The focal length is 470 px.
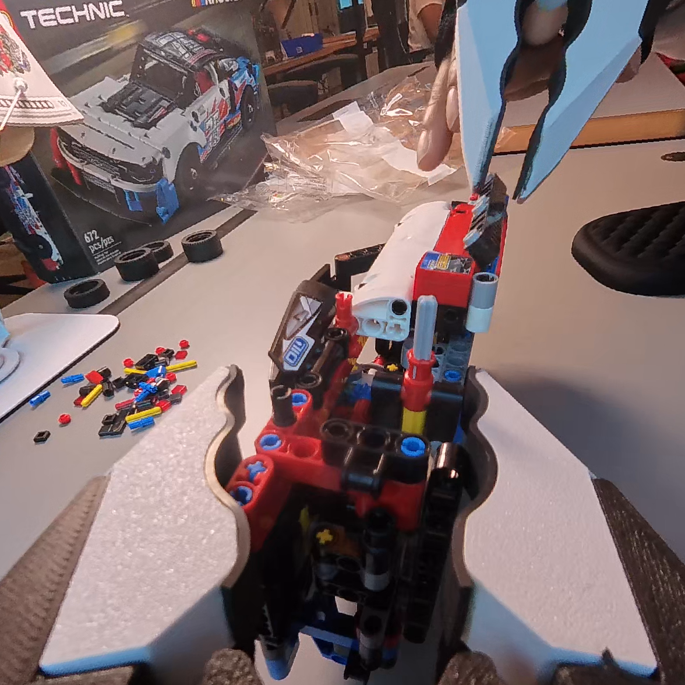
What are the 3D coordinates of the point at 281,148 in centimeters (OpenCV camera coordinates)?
(-7.9, -24.7, 67.5)

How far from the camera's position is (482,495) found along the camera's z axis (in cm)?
8.4

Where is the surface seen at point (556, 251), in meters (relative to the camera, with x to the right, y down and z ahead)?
(0.191, -0.075, 0.428)

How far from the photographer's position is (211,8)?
0.689m

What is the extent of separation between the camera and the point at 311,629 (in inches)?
4.55

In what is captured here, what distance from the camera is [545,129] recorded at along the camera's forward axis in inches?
7.24

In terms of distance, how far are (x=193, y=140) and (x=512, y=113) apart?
18.26 inches

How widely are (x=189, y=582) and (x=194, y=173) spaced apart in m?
0.700

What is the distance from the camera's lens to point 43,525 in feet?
0.822

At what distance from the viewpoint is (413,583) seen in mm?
110

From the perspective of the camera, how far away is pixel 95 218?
585mm

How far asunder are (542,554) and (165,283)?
0.519 metres

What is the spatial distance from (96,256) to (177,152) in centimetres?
18.1

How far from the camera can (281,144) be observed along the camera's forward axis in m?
0.681

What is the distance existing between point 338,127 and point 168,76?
22.1 cm

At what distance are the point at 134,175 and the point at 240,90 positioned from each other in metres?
0.226

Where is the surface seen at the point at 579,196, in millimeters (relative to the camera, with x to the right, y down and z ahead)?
(256, -150, 528)

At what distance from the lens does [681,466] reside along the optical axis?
21.0 centimetres
